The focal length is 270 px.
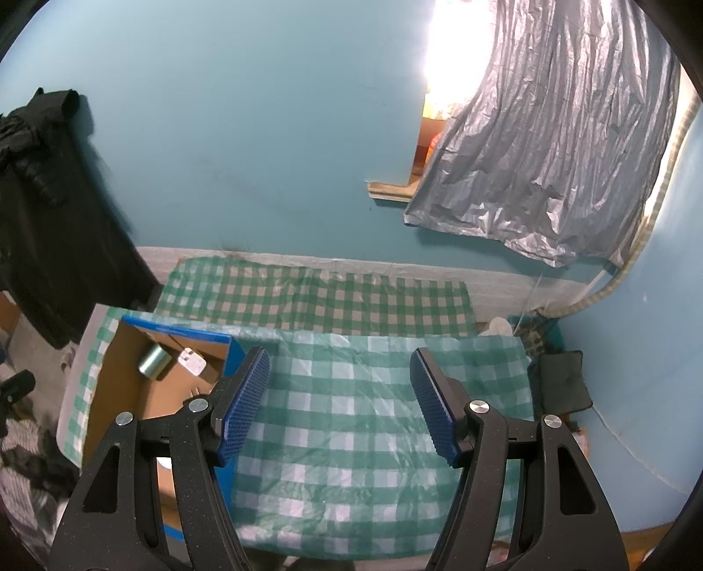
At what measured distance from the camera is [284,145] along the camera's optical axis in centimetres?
61.2

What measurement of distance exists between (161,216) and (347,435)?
95.0 cm

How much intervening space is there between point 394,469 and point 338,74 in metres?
0.74

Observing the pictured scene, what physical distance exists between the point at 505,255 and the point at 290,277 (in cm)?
77.9

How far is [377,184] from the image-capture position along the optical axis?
0.68 metres

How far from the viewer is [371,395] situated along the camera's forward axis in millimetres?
413

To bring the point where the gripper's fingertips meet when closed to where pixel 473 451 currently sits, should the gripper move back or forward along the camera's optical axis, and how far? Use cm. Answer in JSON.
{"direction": "back", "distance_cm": 6.9}

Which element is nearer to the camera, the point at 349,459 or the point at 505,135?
the point at 349,459

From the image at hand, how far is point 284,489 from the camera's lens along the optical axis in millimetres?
315

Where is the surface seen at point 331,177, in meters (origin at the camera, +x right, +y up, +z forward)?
(-0.025, 0.284, 0.685)

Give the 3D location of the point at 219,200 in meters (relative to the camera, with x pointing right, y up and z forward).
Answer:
(-0.384, 0.266, 0.768)

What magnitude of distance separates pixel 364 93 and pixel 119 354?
0.70 meters

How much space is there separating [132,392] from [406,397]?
19.36 inches

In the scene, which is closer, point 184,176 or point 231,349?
point 231,349

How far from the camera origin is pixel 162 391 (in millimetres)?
387

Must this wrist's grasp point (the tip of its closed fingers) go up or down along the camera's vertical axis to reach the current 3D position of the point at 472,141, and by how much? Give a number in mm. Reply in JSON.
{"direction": "up", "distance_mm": 356}

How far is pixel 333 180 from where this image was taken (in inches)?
27.26

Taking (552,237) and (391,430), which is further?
(552,237)

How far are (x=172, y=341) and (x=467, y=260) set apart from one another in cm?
90.9

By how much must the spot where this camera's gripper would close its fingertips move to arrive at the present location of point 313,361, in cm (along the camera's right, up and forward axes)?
(-4.6, -9.5, 31.6)

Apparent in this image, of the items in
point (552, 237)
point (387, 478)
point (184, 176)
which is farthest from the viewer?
point (184, 176)

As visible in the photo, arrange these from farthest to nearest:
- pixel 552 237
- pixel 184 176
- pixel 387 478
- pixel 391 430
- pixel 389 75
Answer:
pixel 184 176, pixel 552 237, pixel 389 75, pixel 391 430, pixel 387 478

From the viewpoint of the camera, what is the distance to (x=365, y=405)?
1.323ft

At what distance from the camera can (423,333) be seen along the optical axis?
857 mm

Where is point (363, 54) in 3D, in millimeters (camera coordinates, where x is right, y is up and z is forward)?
(47, 473, 407)

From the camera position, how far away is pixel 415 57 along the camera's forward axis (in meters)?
0.40

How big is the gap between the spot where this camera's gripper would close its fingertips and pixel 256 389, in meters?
0.05
